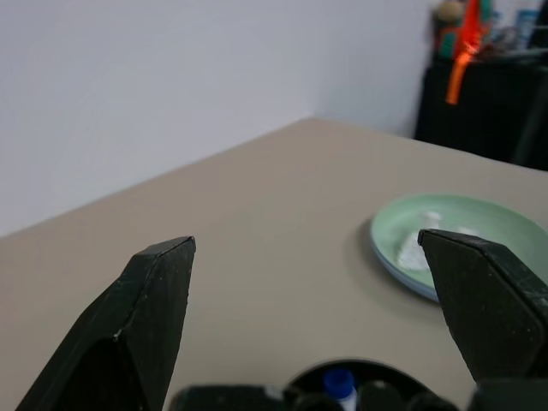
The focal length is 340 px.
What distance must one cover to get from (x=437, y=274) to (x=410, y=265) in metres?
0.262

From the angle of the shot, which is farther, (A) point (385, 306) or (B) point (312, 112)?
(B) point (312, 112)

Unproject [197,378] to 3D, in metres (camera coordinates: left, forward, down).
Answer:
(0.059, 0.259, 0.133)

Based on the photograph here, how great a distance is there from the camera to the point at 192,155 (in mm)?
645

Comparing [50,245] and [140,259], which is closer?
[140,259]

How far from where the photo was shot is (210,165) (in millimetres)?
594

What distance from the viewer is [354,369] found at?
0.799ft

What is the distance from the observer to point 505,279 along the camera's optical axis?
0.223ft

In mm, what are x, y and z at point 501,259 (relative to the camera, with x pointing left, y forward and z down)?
(-49, 72, 11)

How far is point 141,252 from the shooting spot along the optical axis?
0.081 meters

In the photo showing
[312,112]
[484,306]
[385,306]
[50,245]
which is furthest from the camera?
[312,112]

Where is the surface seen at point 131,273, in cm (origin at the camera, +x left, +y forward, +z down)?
(3.1, 7.2, 1.4)

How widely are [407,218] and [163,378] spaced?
37.8 centimetres

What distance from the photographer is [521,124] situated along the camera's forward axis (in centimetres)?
110.3

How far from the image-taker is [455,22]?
1086 millimetres

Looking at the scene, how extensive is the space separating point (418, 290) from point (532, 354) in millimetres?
274

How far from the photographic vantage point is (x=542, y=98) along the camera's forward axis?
1.033 meters

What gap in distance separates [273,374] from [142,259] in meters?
0.215

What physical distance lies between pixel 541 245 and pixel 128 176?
0.576 meters

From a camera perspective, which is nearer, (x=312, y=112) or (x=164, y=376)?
(x=164, y=376)

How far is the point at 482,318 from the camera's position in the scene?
7.5cm

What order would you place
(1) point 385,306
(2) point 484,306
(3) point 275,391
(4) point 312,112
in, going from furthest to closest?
(4) point 312,112 > (1) point 385,306 > (2) point 484,306 > (3) point 275,391
